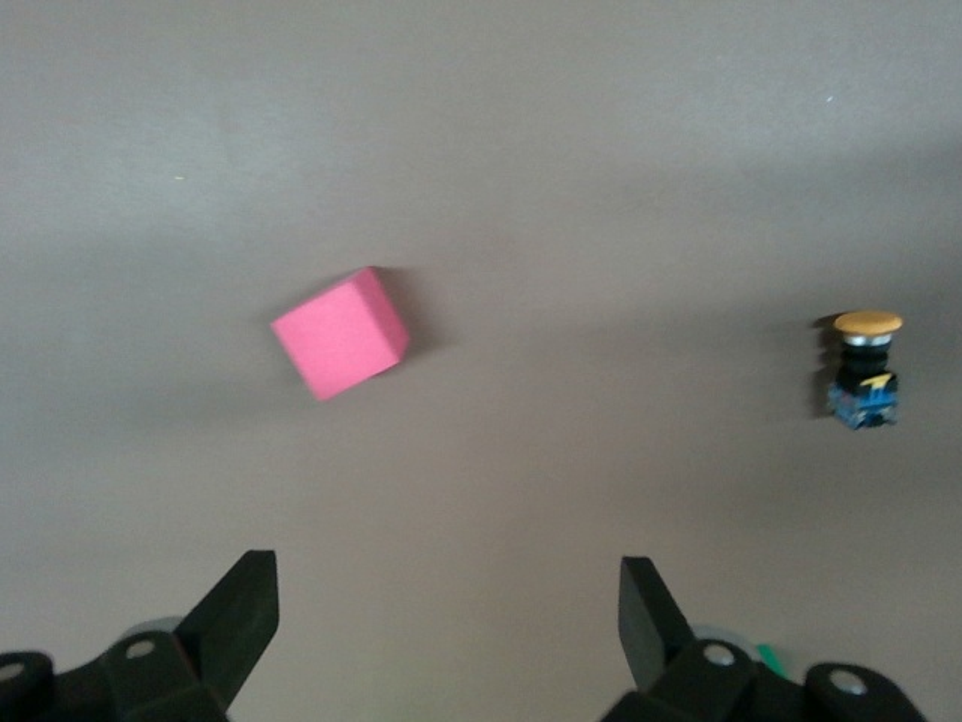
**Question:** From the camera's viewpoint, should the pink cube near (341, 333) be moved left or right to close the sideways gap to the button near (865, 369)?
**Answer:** Right

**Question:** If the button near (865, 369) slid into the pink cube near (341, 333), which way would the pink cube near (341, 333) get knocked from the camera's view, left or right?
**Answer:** Left

